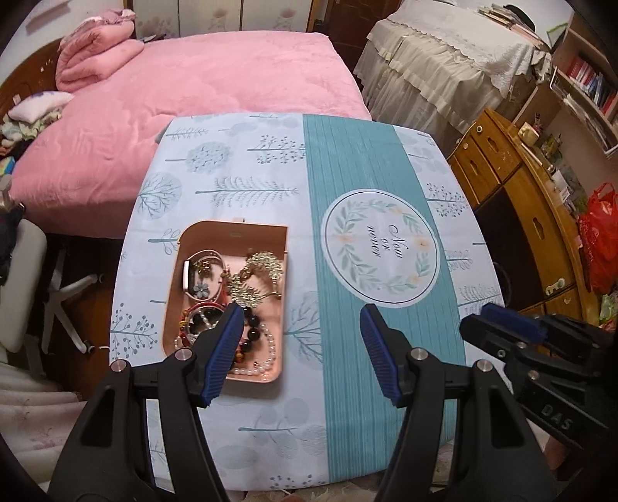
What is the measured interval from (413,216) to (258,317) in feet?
1.01

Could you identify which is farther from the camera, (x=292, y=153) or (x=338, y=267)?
(x=292, y=153)

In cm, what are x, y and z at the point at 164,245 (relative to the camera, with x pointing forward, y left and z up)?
(29.9, 19.9, -0.4)

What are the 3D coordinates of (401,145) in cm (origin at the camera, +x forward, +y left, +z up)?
(48.9, -23.0, 22.9)

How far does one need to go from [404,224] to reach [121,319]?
45.6 centimetres

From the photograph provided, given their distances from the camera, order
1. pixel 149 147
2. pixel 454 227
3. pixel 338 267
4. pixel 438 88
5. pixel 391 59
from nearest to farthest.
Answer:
1. pixel 338 267
2. pixel 454 227
3. pixel 149 147
4. pixel 438 88
5. pixel 391 59

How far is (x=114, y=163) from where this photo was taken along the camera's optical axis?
0.53 metres

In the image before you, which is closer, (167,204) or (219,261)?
(219,261)

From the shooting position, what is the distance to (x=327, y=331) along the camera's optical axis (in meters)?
0.28

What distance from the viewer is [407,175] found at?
1.440 feet

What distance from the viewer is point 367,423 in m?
0.23

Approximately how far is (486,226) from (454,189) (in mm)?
748

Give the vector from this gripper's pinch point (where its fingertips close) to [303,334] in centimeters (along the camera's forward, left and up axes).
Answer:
(14.3, -0.1, -7.7)

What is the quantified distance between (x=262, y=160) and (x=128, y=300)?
1.031ft

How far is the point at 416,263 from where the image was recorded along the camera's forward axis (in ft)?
1.13

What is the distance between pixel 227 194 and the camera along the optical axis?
354mm

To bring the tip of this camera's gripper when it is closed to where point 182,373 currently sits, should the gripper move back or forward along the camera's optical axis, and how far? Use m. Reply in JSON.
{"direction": "back", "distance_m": 0.063}

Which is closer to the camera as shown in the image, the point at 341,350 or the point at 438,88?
the point at 341,350

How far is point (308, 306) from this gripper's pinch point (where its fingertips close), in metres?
0.17

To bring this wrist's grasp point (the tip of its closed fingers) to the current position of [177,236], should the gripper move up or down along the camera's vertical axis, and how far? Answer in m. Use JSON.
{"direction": "up", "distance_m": 0.044}

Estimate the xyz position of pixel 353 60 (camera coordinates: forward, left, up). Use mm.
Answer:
(2503, -686, 2502)

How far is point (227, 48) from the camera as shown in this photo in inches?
40.62

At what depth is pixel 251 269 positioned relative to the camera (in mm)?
293

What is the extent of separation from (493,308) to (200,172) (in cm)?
43.5

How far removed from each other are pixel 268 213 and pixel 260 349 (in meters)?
0.19

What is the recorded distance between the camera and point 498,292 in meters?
0.34

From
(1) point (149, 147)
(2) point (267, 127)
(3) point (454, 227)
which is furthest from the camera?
(1) point (149, 147)
